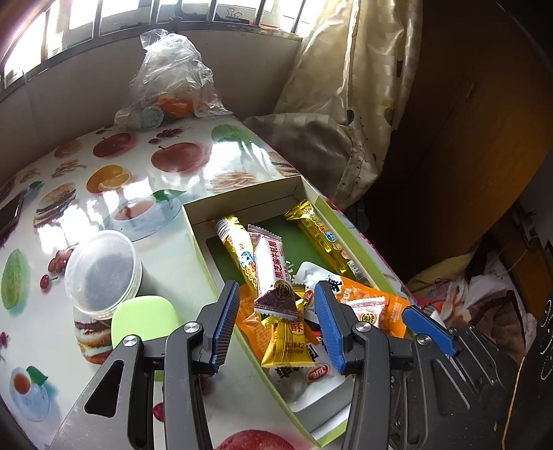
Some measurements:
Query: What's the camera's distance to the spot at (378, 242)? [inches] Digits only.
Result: 34.6
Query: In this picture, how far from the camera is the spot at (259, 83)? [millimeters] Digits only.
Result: 526
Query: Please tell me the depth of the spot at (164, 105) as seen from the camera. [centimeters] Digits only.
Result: 31.4
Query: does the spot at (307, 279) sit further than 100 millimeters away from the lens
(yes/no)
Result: yes
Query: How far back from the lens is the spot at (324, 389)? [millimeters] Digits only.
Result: 131
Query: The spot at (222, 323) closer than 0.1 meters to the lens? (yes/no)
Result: yes
